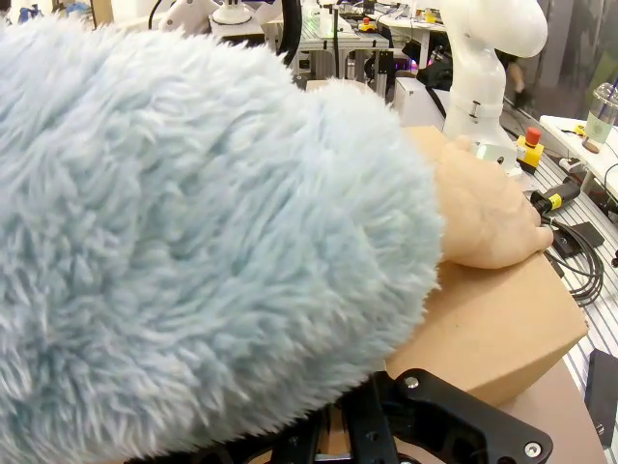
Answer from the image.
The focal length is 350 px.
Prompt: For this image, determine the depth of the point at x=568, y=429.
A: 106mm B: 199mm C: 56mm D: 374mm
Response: B

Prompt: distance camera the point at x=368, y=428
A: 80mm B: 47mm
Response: A

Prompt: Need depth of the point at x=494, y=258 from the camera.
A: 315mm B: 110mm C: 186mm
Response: C

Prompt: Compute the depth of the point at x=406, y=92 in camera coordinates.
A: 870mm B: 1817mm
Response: B

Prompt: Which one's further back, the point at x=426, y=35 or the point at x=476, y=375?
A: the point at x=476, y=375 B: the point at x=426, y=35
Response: B

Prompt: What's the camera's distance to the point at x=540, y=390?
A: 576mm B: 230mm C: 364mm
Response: B

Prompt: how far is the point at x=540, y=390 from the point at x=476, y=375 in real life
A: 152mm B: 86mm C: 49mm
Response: A

